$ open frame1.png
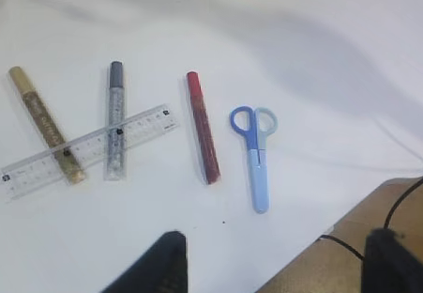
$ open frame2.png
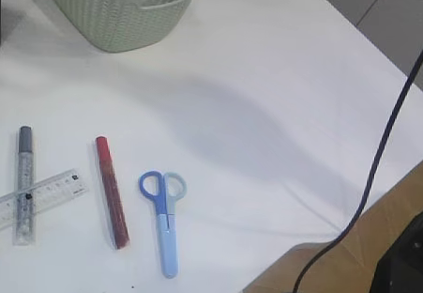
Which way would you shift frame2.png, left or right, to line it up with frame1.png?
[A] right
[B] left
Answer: [A] right
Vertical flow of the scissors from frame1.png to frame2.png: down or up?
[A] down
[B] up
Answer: [A] down
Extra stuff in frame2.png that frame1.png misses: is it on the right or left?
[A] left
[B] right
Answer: [B] right
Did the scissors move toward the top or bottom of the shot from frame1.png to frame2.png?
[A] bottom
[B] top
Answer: [A] bottom
